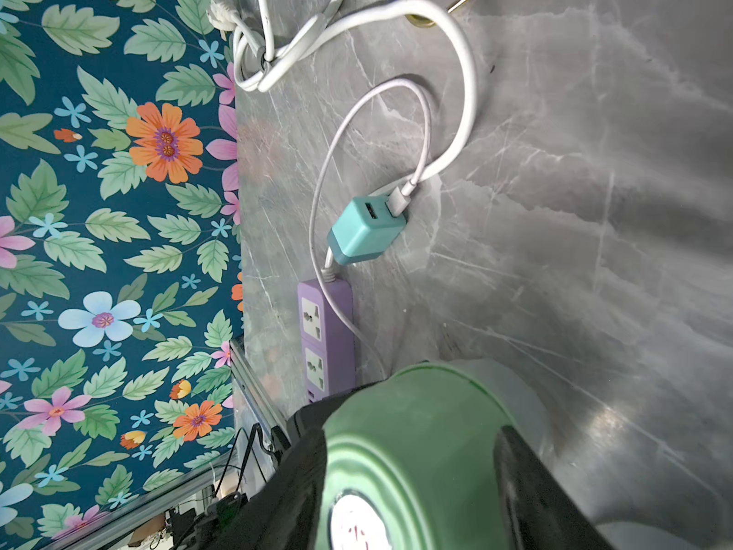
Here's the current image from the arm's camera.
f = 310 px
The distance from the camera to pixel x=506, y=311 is 17.1 cm.
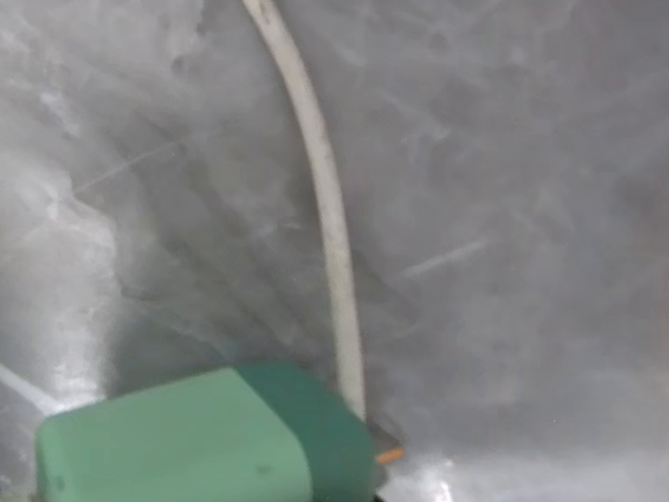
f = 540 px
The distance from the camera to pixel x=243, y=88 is 9.0 cm.
